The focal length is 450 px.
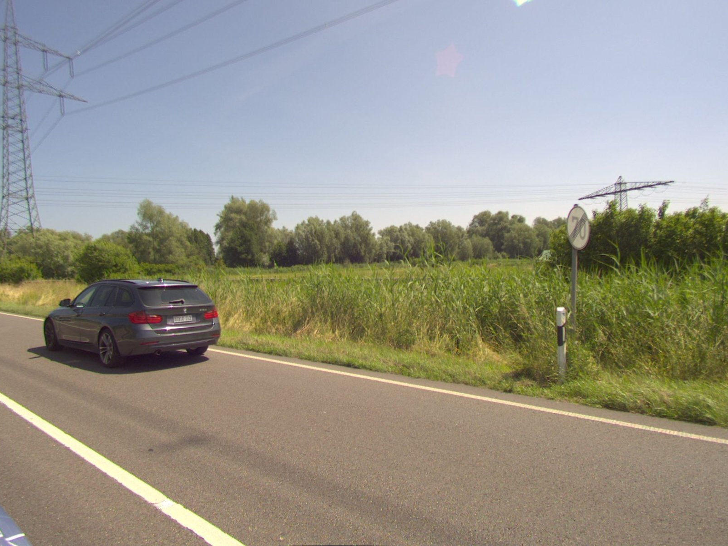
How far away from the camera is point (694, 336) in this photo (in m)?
7.34

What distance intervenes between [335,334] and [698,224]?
35.1 feet

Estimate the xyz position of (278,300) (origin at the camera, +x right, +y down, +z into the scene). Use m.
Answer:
(-2.49, 0.78, 12.96)

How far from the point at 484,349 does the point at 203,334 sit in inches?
194

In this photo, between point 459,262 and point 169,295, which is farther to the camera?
point 459,262

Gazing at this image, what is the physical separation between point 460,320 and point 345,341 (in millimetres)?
2597

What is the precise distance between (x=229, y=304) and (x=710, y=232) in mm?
13170

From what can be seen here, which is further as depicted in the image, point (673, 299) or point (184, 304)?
point (673, 299)

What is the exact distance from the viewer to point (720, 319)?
7.31 metres

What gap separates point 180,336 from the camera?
19.8ft

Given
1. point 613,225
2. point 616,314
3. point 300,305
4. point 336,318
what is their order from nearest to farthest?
1. point 616,314
2. point 336,318
3. point 300,305
4. point 613,225

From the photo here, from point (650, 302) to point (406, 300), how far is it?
15.0 ft

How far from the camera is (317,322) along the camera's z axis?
1101 centimetres

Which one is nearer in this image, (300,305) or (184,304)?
(184,304)

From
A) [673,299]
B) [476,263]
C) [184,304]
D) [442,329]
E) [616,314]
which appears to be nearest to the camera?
[184,304]

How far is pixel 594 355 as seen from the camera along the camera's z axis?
19.8 feet

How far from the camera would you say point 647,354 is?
292 inches

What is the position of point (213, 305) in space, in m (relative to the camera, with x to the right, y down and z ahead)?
(-2.18, 0.46, 6.45)

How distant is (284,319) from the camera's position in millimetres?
11361

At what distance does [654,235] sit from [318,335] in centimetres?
1058

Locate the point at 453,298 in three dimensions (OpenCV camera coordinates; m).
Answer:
(1.87, 0.52, 9.68)

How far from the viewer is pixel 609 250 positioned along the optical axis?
47.2 ft

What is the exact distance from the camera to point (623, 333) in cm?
809
